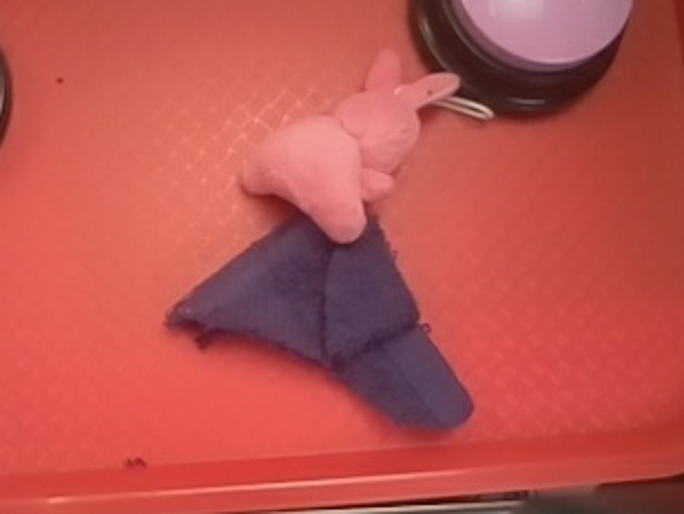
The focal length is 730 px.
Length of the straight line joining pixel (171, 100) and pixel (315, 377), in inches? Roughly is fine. approx. 5 in
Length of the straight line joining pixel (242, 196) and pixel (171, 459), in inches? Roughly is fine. approx. 4 in
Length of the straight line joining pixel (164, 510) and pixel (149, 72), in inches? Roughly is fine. approx. 7 in
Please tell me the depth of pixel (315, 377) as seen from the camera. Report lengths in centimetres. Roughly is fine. approx. 29 cm
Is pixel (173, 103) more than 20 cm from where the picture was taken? yep
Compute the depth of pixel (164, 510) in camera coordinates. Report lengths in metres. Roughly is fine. approx. 0.26 m
